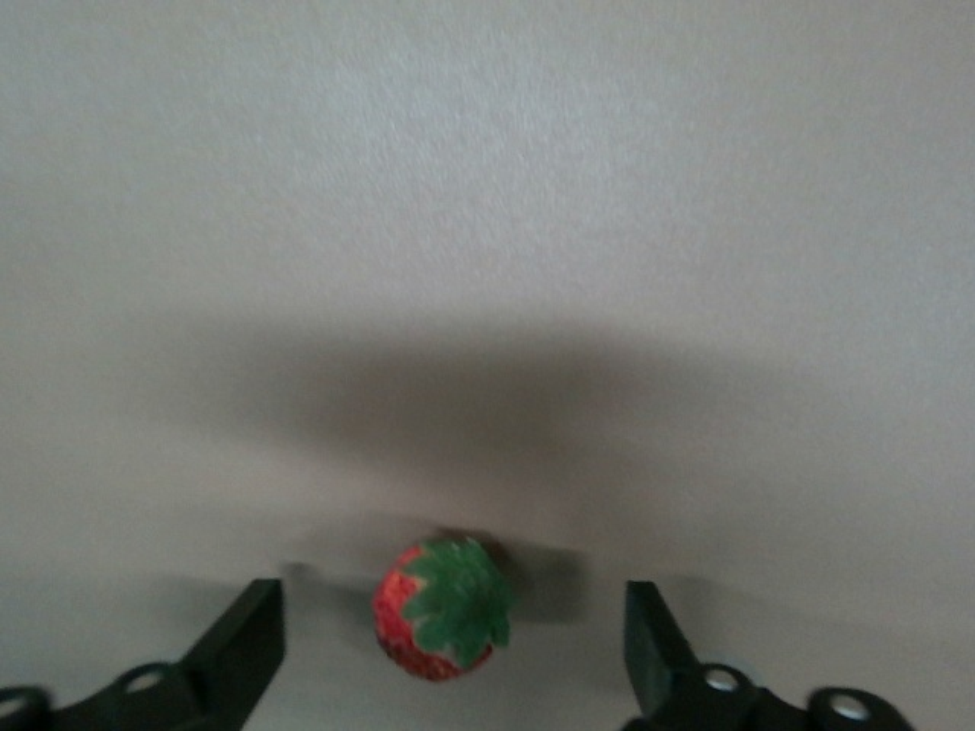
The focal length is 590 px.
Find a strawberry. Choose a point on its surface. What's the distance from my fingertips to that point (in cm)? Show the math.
Where the fingertips would meet: at (455, 595), depth ≈ 16.4 cm
Strawberry: at (444, 608), depth ≈ 13.6 cm
Forward = object depth − fingertip depth = 13.6 − 16.4 = -2.8 cm
Right of the fingertips ≈ -0.1 cm
Down from the fingertips ≈ -0.8 cm
Straight-line distance = √(forward² + right² + down²) = √((-2.8)² + (-0.1)² + (-0.8)²) = 2.9 cm
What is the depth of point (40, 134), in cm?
13.6
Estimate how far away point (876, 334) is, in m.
0.14
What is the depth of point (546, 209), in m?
0.14
